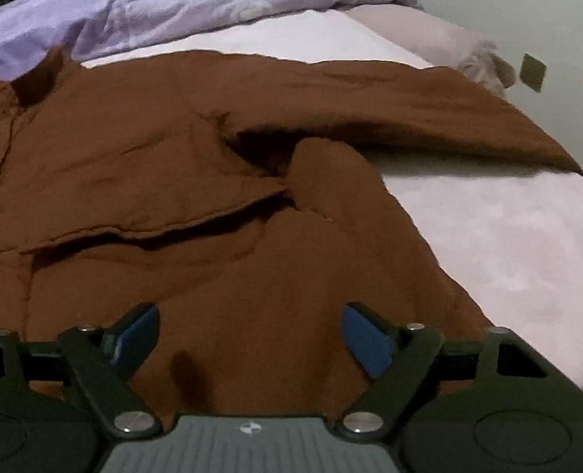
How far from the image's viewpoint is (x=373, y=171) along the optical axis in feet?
0.708

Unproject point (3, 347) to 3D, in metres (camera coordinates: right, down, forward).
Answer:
(-0.066, 0.027, 0.069)

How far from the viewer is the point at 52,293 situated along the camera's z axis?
0.612 feet

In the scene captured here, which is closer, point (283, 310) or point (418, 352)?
point (418, 352)

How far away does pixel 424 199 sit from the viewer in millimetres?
265

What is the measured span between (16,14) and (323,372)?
2.809 ft

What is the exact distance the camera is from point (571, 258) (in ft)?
0.721

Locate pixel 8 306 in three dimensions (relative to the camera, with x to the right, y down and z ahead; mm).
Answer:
(-163, 43, 179)

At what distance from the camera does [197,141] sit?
0.881 feet

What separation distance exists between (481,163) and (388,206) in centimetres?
15.1

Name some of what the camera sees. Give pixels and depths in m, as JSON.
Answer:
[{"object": "large brown jacket", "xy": [144, 161], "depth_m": 0.262}, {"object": "crumpled purple duvet", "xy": [144, 4], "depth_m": 0.497}]

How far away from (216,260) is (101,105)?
9.66 inches

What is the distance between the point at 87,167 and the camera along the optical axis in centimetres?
26.7

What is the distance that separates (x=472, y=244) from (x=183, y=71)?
1.020 ft

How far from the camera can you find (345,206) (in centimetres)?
19.8

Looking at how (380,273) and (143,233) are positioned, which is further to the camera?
(143,233)

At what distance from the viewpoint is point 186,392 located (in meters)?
0.147

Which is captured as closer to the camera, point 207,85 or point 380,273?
point 380,273
